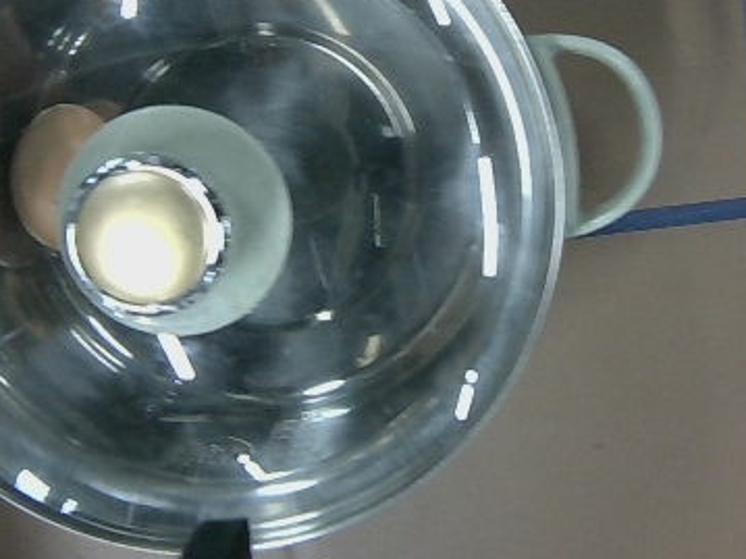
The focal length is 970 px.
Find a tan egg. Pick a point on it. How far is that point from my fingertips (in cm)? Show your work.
Where the fingertips would meet: at (538, 533), depth ≈ 16.0 cm
Tan egg: at (59, 131), depth ≈ 38.0 cm
Forward = object depth - fingertip depth = 38.0 - 16.0 = 22.0 cm
Right of the fingertips ≈ -17.2 cm
Down from the fingertips ≈ -7.9 cm
Straight-line distance = sqrt(forward^2 + right^2 + down^2) = sqrt(22.0^2 + (-17.2)^2 + (-7.9)^2) = 29.0 cm
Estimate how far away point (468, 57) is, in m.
0.330
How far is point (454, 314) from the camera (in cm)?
37.5
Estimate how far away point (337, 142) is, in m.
0.414
